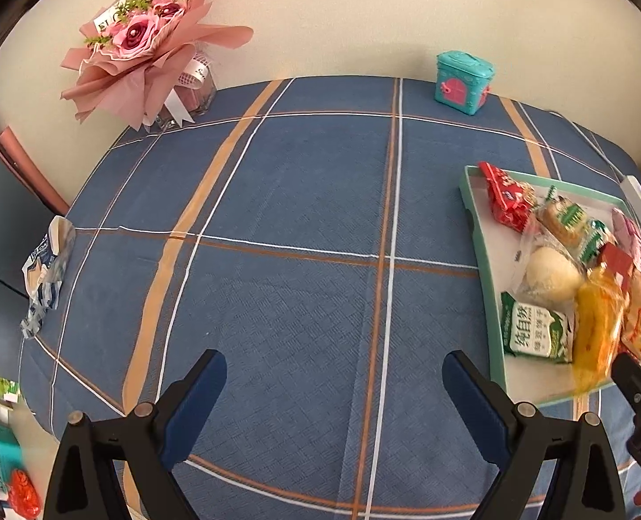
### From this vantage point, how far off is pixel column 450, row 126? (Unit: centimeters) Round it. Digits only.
32

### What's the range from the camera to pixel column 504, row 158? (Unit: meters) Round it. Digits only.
0.28

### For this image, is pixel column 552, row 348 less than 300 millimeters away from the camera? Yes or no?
Yes.

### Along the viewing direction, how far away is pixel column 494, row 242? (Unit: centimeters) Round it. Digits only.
23

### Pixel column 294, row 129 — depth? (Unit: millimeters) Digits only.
347

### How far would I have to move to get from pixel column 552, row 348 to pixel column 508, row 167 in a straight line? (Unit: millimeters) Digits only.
231

